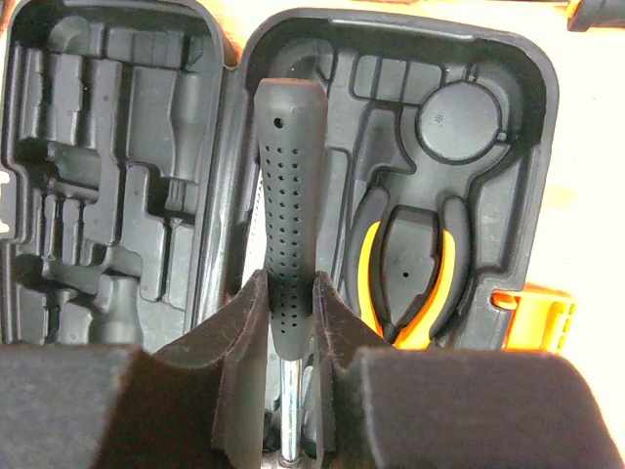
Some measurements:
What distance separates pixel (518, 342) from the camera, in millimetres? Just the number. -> 192
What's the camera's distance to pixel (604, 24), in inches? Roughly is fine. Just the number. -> 6
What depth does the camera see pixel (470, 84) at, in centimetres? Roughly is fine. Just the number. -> 17
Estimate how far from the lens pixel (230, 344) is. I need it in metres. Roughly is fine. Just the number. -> 0.08
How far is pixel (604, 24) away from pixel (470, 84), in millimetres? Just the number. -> 57
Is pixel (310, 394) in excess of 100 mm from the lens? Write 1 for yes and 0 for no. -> 1
